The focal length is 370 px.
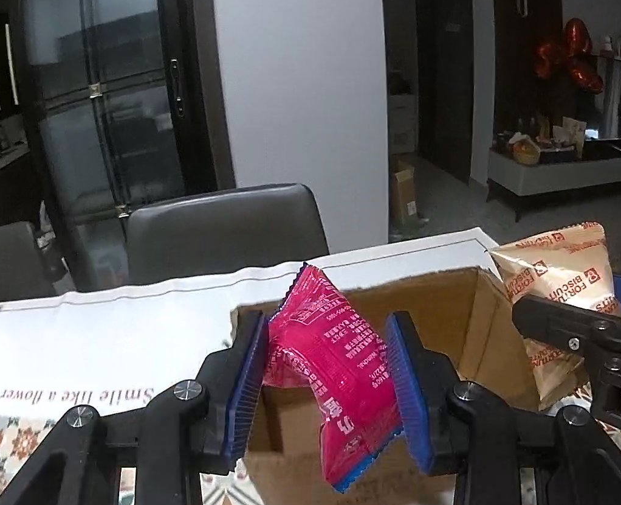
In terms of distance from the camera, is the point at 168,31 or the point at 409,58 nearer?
the point at 168,31

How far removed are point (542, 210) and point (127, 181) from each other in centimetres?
254.1

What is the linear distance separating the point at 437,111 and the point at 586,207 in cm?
152.6

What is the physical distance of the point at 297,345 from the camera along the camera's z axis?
114 mm

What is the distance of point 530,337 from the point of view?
0.448ft

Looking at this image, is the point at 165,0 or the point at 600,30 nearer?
the point at 165,0

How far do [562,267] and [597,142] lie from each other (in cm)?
317.9

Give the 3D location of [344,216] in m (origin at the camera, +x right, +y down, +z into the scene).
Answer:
(0.139, -0.146, 1.508)

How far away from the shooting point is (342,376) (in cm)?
10.8

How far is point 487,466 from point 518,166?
238.1 cm

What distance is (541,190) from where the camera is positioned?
2.065m

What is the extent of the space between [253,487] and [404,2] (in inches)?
150.04

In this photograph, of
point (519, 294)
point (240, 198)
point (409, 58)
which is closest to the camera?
point (519, 294)

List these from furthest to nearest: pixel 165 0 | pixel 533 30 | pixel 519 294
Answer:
pixel 533 30
pixel 165 0
pixel 519 294

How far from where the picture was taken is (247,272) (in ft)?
2.084

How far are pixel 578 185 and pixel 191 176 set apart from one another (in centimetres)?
246.5

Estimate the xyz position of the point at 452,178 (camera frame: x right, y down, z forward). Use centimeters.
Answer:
(117.3, -60.1, 289.3)

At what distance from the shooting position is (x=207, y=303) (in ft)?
1.869

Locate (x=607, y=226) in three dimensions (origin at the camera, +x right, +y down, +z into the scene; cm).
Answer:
(204.3, -14.3, 197.9)

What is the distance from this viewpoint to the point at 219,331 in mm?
509

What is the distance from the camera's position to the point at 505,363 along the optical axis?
0.302m

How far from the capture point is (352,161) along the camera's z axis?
139.7cm

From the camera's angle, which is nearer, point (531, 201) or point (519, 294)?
point (519, 294)
